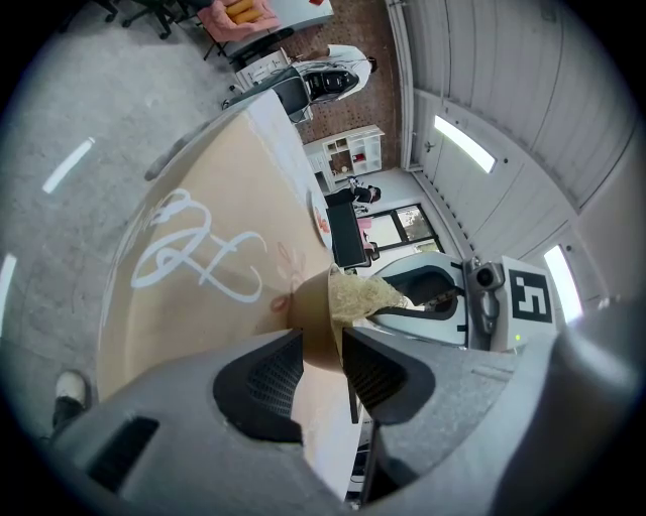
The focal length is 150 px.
Prompt: Range to point x=456, y=237? A rough figure will do.
Response: It's about 2.3 metres away.

Prompt: How far are the brown bowl near x=311, y=303 and point x=368, y=267 from each other? A rough figure will do.
Response: It comes to 2.8 metres.

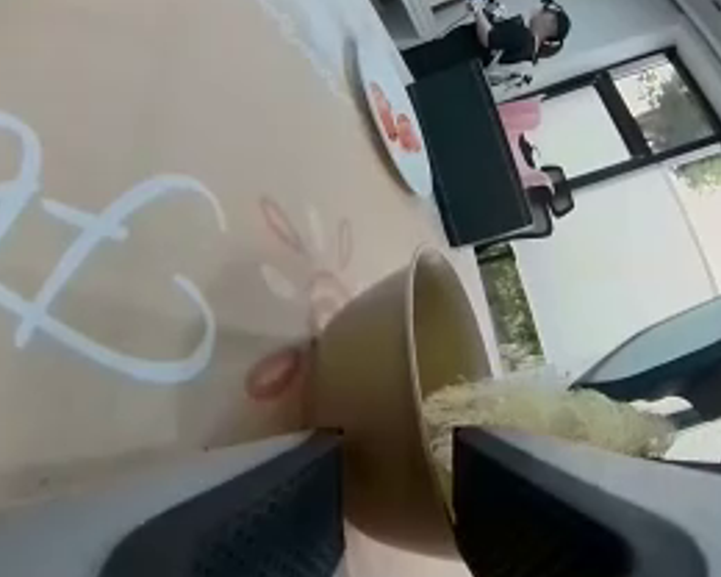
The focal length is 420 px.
Prompt: Range to point x=309, y=442? A rough figure will do.
Response: It's about 0.1 metres away.

Prompt: How far are the scrubber near x=544, y=417 and point x=650, y=9 from each other? A rough figure will do.
Response: It comes to 4.0 metres.

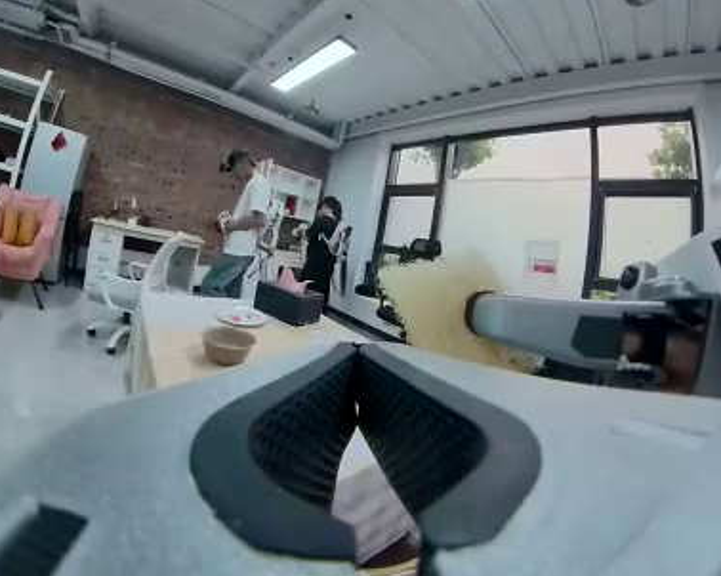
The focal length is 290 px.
Prompt: Range to point x=578, y=33? A rough figure will do.
Response: It's about 1.3 metres away.

Prompt: How far are point x=216, y=258 and point x=365, y=319 from each other? A rough figure will do.
Response: It comes to 2.2 metres.

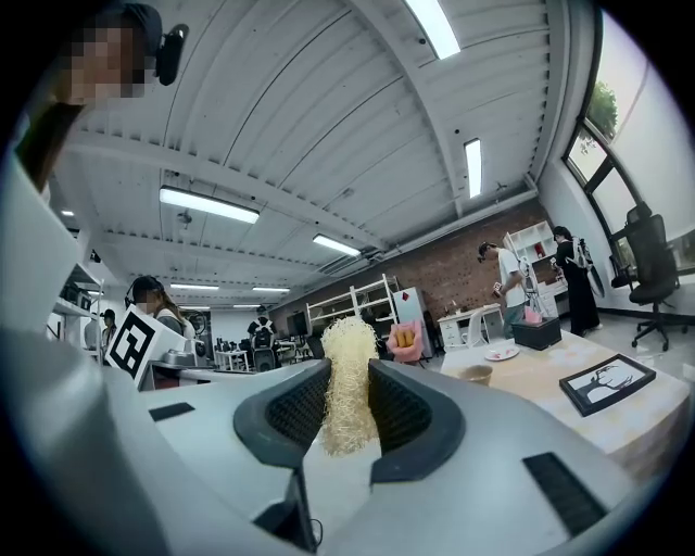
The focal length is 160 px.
Prompt: Range to the bowl near x=474, y=374? A rough figure will do.
Response: It's about 0.4 metres away.

Prompt: How far are the bowl near x=474, y=374 and point x=433, y=295 from each other? A rough figure will do.
Response: It comes to 3.5 metres.

